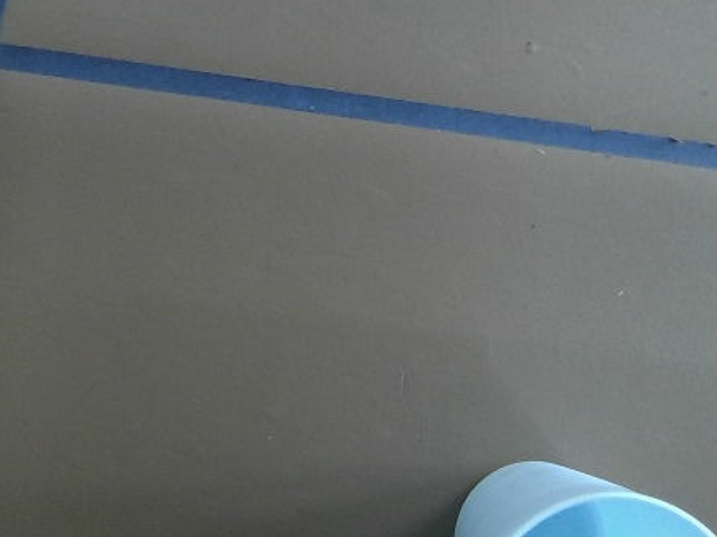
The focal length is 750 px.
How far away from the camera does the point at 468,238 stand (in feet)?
0.938

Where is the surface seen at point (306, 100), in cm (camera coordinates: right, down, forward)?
(-2.0, -6.5, 28.6)

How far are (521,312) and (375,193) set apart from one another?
7.2 cm

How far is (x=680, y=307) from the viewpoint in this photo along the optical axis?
11.33 inches

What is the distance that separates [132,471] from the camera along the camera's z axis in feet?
0.909

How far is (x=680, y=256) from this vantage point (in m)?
0.289

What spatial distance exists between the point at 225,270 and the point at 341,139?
0.219 feet

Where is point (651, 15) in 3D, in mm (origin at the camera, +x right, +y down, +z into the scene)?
(117, -101, 293)

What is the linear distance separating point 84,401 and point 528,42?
217 mm

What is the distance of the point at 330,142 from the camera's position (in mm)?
286

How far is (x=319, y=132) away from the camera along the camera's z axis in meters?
0.286

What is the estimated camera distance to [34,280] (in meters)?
0.279

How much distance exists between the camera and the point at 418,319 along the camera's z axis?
0.284m

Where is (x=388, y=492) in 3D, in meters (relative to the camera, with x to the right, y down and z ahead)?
(0.011, 0.083, 0.280)

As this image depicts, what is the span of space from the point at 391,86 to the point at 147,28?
97mm

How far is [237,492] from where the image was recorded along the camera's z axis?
0.913 ft

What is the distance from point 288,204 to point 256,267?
0.027 metres

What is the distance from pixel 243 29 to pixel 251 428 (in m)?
0.152
